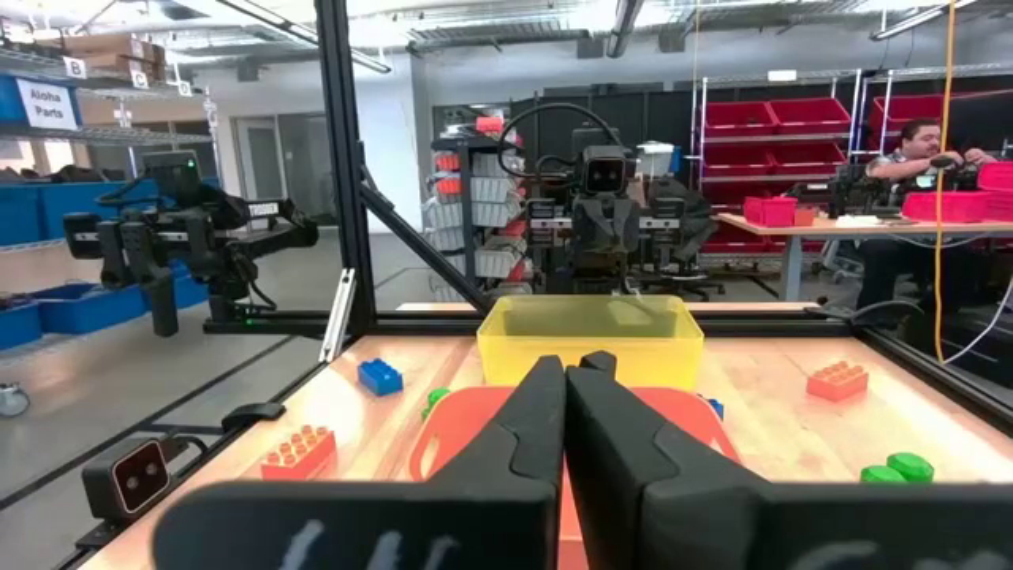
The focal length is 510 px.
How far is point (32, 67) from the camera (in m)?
2.944
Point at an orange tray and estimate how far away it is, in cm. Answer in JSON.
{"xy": [462, 412], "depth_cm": 40.5}
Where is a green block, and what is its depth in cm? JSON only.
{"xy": [906, 464], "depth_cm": 36.0}
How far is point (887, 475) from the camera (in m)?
0.350
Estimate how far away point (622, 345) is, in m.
0.548
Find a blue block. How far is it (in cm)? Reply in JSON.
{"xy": [377, 377], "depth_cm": 59.5}
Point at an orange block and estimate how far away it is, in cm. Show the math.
Pixel: (839, 380)
Edge pixels: (810, 392), (864, 372)
Size in the image = √((864 − 810)² + (392 − 372)²) = 58 px
Real size ≈ 6.2 cm
Depth = focal length × real size ÷ size in the image = 510 × 6.2 ÷ 58 = 54.5 cm
